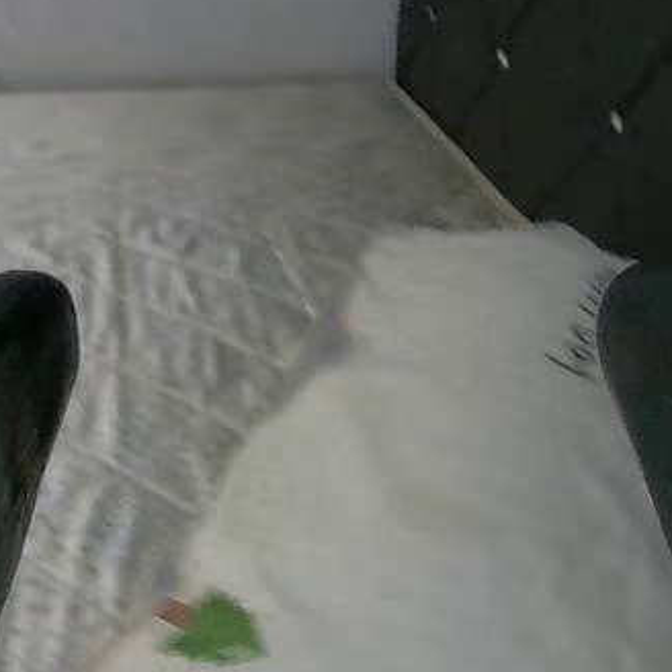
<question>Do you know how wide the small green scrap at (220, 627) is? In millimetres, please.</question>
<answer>Approximately 40 mm</answer>
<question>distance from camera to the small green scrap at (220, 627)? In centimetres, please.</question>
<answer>Approximately 37.4 cm</answer>
